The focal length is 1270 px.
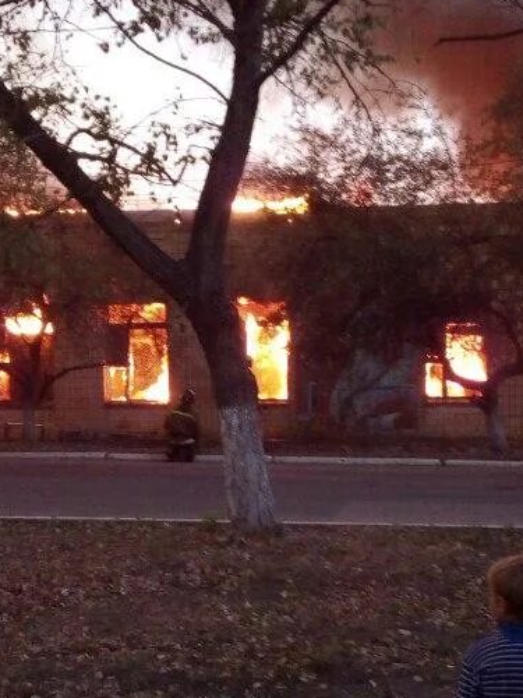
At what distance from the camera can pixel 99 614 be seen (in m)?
8.42

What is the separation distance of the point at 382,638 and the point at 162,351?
18.3 meters

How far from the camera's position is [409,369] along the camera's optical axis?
82.3 feet

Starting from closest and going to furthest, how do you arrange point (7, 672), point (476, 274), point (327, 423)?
point (7, 672)
point (476, 274)
point (327, 423)

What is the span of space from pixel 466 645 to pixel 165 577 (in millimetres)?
2527

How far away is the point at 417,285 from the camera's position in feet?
69.4

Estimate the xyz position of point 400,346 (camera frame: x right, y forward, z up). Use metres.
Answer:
(2.45, 22.32, 0.03)

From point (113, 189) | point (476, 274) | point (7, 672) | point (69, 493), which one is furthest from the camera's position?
point (476, 274)

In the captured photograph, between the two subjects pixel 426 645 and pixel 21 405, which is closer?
pixel 426 645

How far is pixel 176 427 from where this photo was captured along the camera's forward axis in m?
21.7

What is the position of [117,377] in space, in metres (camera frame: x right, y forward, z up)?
(-3.08, 27.55, -0.63)

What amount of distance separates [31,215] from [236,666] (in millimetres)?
4591

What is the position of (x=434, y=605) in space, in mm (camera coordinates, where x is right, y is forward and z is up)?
(1195, 8673, -1769)

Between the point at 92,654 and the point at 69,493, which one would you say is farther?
the point at 69,493

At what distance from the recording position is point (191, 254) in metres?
11.2

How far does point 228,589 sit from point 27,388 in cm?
1720

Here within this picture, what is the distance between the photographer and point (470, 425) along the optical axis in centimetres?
2580

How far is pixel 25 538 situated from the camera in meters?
11.0

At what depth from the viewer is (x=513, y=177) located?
20062 mm

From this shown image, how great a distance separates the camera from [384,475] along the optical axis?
19160mm

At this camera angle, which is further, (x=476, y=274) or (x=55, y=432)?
(x=55, y=432)

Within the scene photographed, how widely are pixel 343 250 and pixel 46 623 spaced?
1349cm

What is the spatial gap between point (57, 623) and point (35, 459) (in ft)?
46.4
